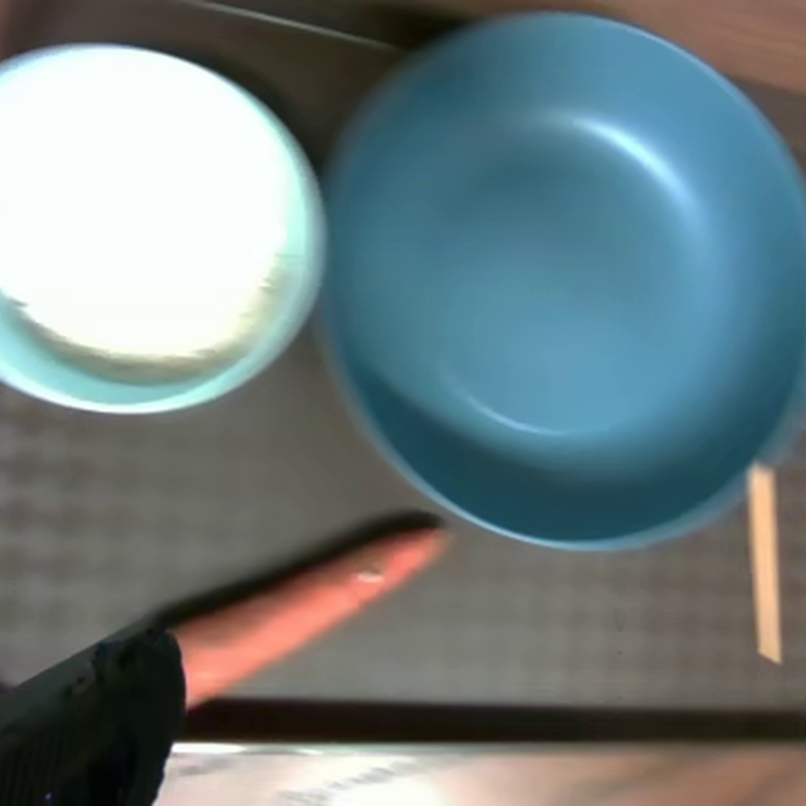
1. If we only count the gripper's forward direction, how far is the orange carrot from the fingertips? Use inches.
5.3 in
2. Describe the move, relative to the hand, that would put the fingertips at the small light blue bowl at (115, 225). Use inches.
Left 5.6 in; up 0.6 in; forward 7.7 in
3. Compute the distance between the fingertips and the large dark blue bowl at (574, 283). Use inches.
9.5 in
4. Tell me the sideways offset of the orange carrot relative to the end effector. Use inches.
Left 2.9 in
